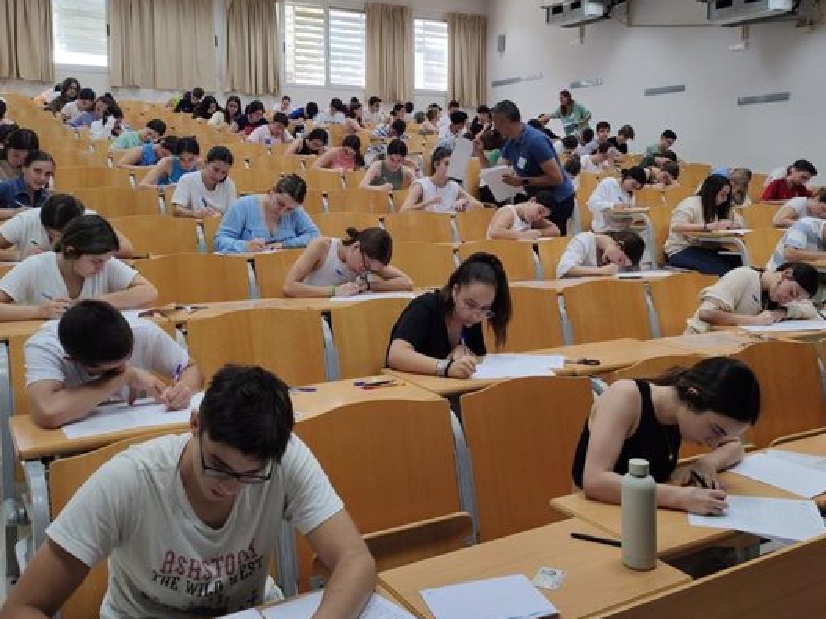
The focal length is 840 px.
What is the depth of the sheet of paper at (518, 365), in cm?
321.9
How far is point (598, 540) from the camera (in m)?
1.921
